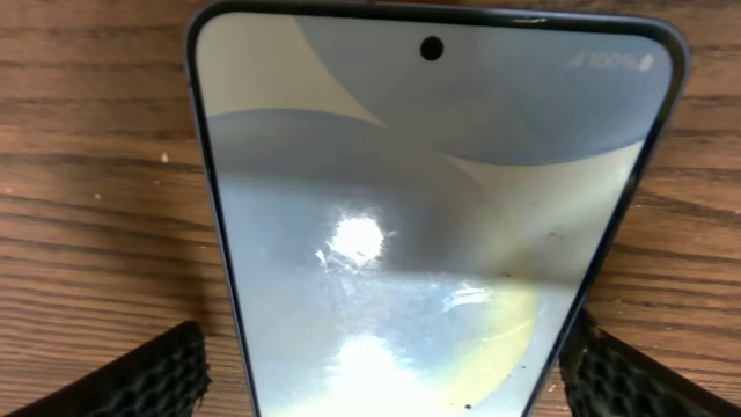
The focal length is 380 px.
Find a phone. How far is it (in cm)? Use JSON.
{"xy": [428, 134], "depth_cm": 6.7}
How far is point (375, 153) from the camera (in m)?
0.069
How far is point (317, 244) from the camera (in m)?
0.080
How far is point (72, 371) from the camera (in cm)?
11.3
